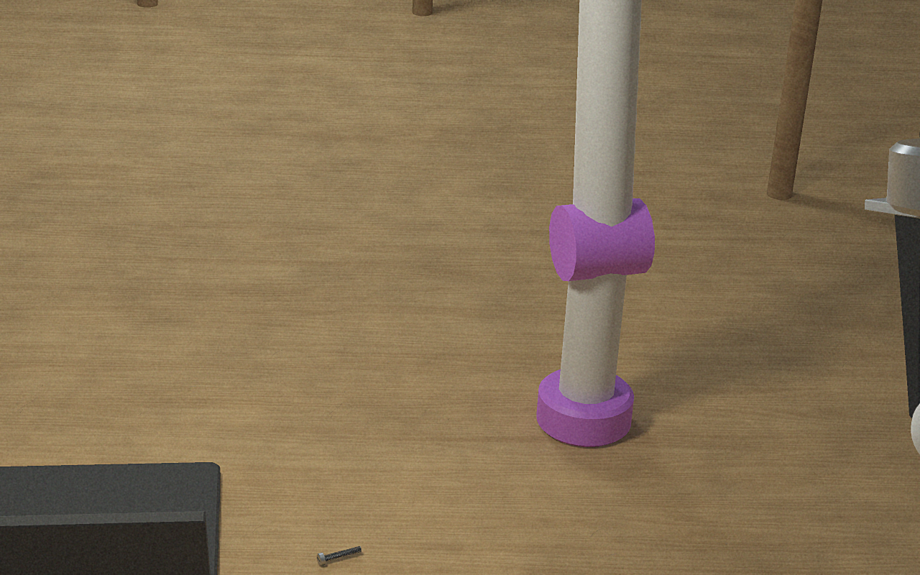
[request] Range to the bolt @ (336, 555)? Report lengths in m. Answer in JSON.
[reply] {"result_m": 1.28}
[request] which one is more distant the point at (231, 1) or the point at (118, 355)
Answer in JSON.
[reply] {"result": "point at (231, 1)"}
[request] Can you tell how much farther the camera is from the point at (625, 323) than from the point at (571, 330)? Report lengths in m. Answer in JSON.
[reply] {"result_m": 0.22}
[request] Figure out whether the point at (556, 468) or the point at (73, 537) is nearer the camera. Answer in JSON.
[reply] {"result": "point at (73, 537)"}
